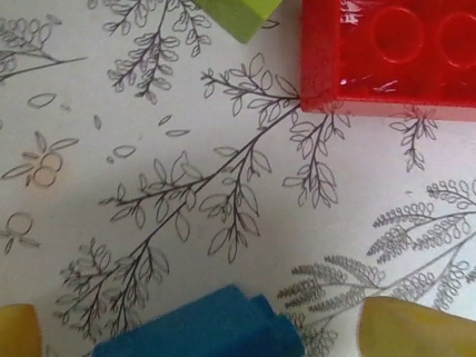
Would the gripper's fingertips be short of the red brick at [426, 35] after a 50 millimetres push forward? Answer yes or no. no
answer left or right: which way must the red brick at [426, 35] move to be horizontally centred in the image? left
